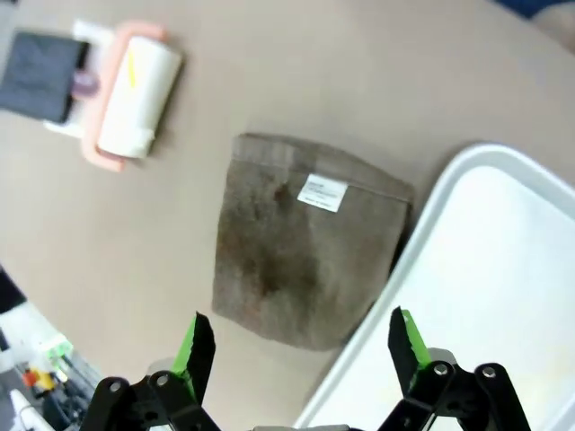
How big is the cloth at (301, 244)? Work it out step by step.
Physical size ≈ 17.0 cm
Edge pixels: (275, 339), (329, 147)
Size in the image = √((329 - 275)² + (339 - 147)²) = 199 px
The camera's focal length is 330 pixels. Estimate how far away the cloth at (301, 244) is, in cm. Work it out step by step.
Distance from the camera = focal length · physical size / size in the image = 330 · 17.0 / 199 = 28.2 cm
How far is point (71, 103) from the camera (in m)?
0.255
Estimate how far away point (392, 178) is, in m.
0.246
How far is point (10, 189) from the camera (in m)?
0.415
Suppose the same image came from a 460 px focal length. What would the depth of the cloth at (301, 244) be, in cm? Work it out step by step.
Distance from the camera = focal length · physical size / size in the image = 460 · 17.0 / 199 = 39.3 cm
